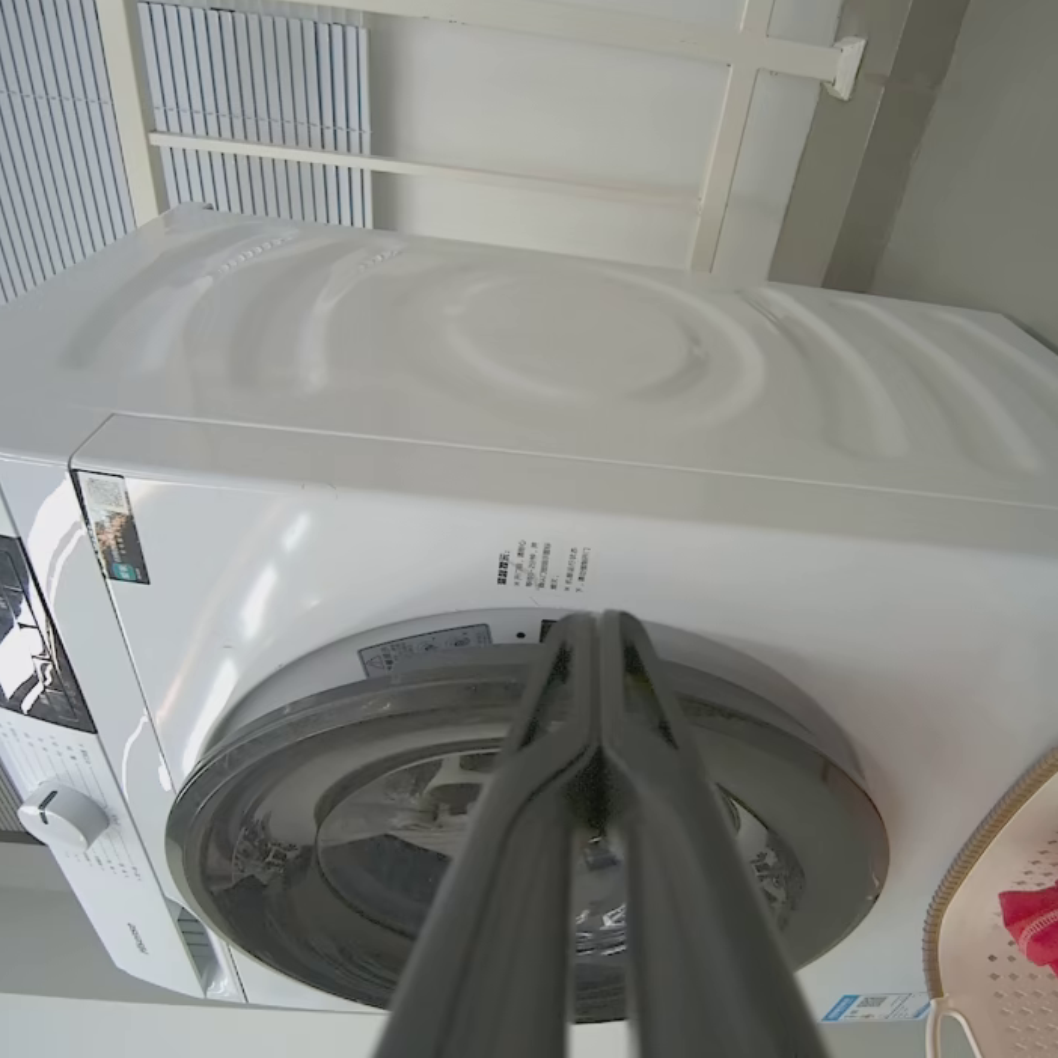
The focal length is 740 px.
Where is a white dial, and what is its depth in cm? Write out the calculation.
Position in the image: (64, 814)
Edge pixels: (27, 796), (97, 838)
Span in the image = √((97 − 27)² + (838 − 796)²) = 82 px
Physical span ≈ 5.7 cm
Distance = focal length × physical span ÷ span in the image = 740 × 5.7 ÷ 82 = 51.4 cm
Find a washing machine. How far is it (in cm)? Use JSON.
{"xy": [264, 475], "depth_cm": 37.4}
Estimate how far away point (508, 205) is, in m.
1.22
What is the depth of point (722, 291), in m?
0.69
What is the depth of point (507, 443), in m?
0.42
